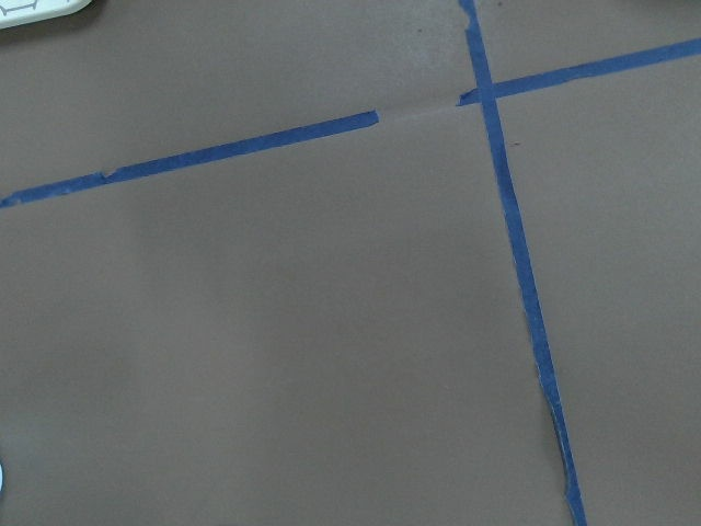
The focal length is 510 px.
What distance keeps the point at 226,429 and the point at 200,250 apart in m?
0.12

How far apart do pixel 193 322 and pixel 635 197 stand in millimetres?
296

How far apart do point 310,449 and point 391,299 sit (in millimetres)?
110

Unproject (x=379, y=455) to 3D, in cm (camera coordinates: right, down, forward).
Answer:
(1.8, 12.3, 32.2)

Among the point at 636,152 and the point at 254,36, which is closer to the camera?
the point at 636,152

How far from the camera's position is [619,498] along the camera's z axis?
1.001ft

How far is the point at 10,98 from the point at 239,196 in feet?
0.62

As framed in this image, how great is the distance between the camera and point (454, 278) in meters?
0.33

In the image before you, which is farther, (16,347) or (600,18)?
(16,347)

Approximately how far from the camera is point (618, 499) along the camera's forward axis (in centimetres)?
30.5

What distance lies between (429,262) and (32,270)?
0.28 meters

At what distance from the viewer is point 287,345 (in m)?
0.33

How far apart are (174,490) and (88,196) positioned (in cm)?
20.9

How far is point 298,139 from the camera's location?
342mm

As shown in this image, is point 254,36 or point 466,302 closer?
point 466,302

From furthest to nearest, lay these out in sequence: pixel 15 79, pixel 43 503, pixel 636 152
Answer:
pixel 15 79
pixel 43 503
pixel 636 152

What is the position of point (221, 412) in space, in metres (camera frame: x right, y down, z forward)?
(-0.086, 0.100, 0.334)

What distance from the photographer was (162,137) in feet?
1.15

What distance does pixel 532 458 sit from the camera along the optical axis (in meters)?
0.31

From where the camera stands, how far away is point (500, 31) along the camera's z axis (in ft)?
1.09

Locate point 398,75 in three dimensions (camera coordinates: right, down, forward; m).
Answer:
(0.031, -0.124, 0.338)

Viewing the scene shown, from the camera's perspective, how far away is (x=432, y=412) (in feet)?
1.05

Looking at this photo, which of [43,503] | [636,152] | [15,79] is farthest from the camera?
[15,79]
